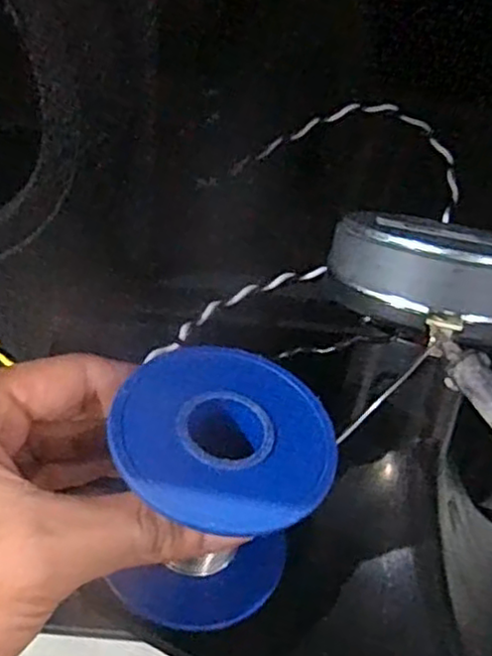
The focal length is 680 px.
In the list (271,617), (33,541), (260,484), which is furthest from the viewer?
(271,617)

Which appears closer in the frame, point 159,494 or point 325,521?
point 159,494

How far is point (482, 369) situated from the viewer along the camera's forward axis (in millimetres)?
217

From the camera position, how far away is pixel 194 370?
20.2 centimetres

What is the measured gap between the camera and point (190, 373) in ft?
0.660

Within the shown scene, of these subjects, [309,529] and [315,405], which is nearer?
[315,405]

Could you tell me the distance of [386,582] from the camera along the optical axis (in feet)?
0.801

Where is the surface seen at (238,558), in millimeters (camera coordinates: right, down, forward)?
(-3, 78, 226)

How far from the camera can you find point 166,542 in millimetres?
176

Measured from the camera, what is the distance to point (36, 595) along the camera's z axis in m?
0.157

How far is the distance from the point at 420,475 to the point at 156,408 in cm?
11.8

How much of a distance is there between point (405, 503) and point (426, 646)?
50mm

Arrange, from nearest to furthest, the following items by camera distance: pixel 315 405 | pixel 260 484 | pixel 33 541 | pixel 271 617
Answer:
pixel 33 541 < pixel 260 484 < pixel 315 405 < pixel 271 617

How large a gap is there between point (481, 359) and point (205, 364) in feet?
0.286

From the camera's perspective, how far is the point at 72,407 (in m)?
0.196

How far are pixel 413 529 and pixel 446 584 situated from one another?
0.87 inches

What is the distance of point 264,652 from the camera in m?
0.233

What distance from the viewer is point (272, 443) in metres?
0.190

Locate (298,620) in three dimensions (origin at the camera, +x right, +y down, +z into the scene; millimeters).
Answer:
(19, 105, 239)

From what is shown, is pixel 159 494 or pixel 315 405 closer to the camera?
pixel 159 494

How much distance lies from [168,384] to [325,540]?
9.9 cm

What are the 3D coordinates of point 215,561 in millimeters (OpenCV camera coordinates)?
(-10, 79, 224)
